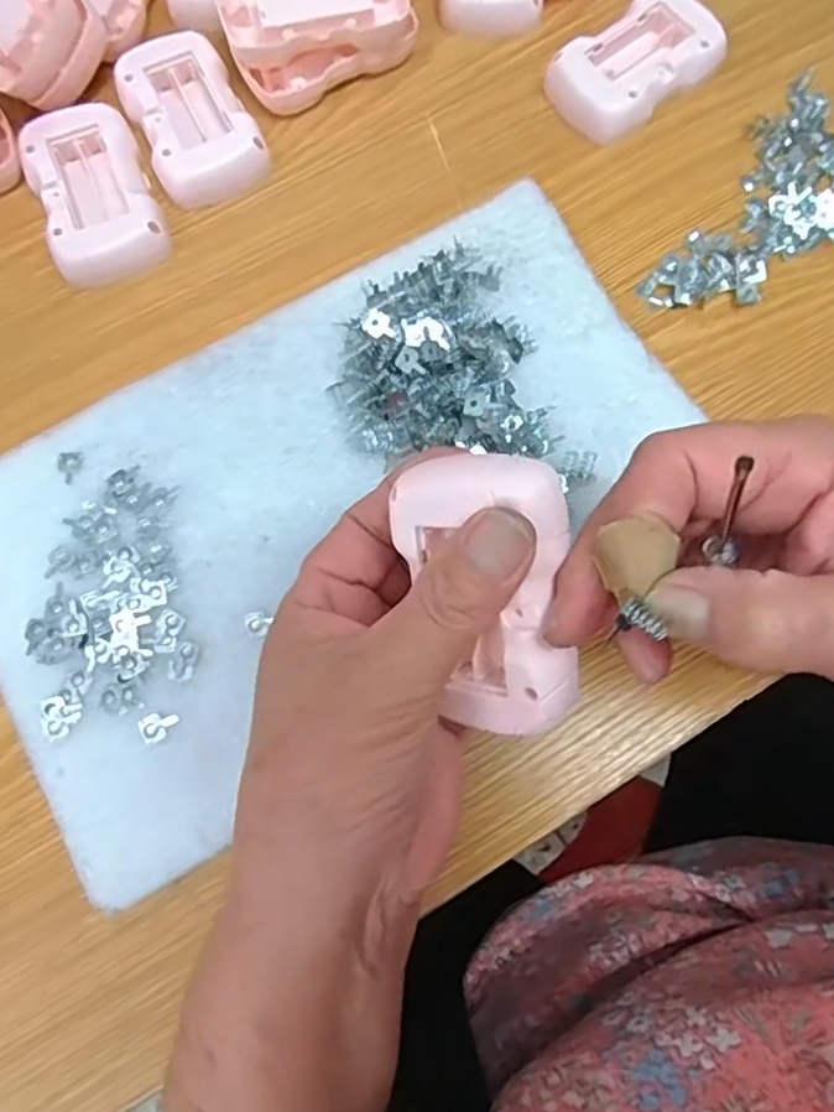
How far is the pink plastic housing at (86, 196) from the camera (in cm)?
32.9
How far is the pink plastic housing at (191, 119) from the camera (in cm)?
33.9
